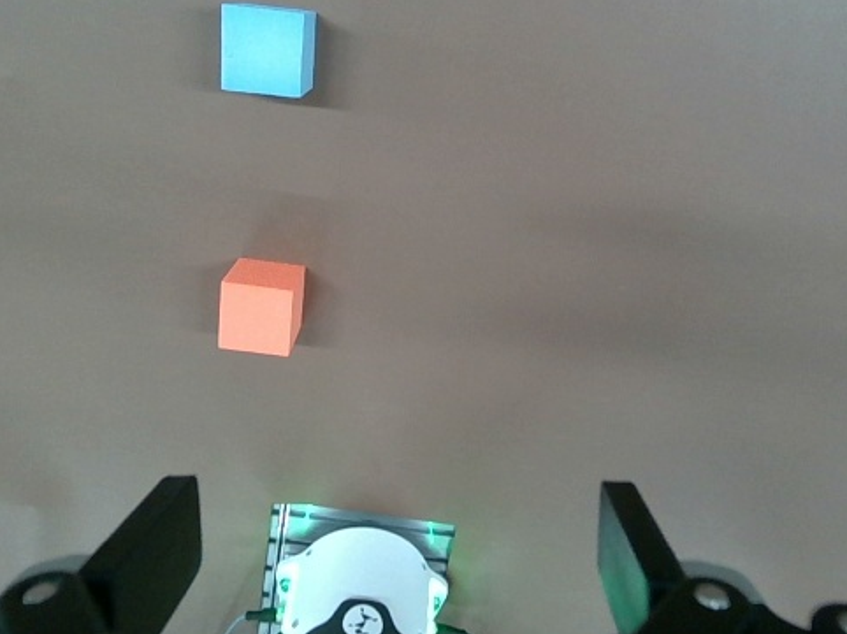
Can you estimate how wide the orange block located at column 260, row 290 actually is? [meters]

0.07 m

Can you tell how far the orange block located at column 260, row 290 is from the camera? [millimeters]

566 mm

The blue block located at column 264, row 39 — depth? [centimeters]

49 cm

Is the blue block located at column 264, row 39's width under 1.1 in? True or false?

false

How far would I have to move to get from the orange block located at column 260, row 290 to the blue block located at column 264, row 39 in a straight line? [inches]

8 in

